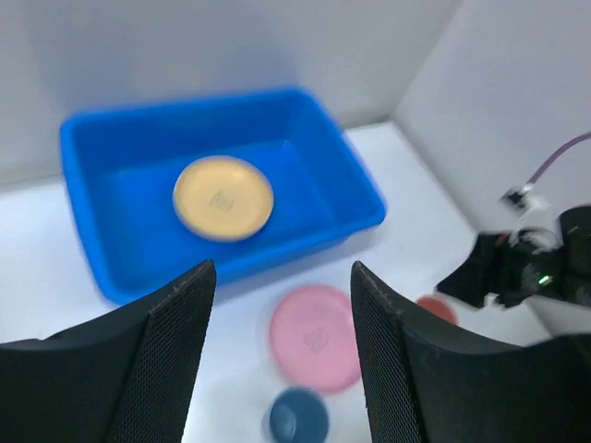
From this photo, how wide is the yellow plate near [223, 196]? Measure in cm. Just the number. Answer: 18.7
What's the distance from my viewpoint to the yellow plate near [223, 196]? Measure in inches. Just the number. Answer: 28.4
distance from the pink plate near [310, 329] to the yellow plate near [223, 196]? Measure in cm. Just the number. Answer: 30.8
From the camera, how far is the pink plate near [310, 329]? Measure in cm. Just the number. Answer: 65.5
